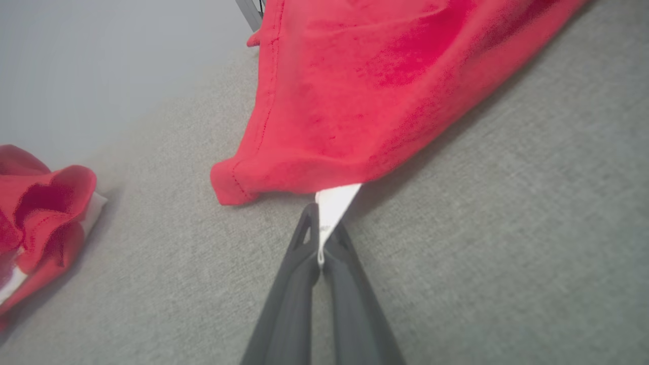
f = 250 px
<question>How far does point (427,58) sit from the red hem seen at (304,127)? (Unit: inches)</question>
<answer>2.7</answer>
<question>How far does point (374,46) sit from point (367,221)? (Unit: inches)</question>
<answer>3.5</answer>
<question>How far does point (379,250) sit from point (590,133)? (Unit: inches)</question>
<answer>3.7</answer>
